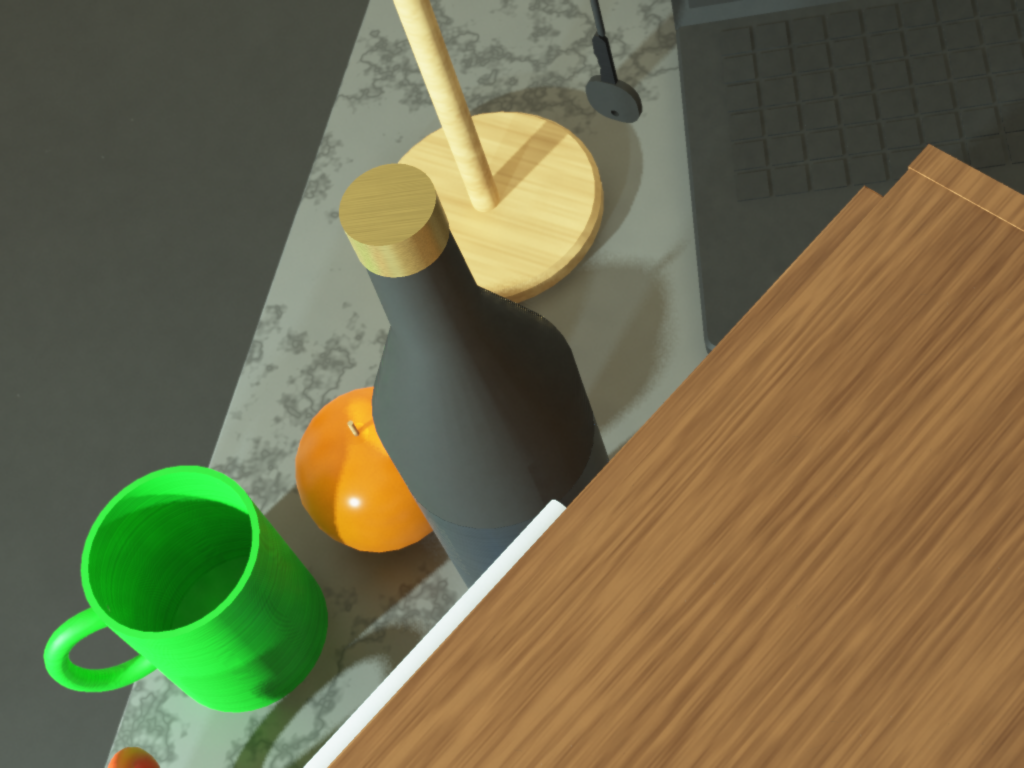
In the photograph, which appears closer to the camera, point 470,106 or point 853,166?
point 853,166

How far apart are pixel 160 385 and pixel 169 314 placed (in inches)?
3.43

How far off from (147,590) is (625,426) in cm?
23.5

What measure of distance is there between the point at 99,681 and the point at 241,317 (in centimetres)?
100.3

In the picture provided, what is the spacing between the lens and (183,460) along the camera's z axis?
162.7 cm

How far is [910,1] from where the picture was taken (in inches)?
33.36

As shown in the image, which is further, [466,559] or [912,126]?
[912,126]

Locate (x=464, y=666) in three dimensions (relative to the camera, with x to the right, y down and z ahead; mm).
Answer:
(-12, 69, 396)

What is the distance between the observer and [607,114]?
710 mm

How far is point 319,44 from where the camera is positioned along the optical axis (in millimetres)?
1870

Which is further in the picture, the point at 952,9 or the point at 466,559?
the point at 952,9

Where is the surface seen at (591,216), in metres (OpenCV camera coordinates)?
(0.040, -0.085, 0.820)

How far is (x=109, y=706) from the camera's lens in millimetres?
1510

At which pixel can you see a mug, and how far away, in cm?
(182,577), 76.3 cm

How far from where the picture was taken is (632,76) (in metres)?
0.877

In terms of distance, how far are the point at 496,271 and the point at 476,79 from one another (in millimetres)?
141

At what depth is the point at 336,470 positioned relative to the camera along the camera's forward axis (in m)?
0.715

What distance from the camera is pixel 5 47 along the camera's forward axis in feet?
6.482
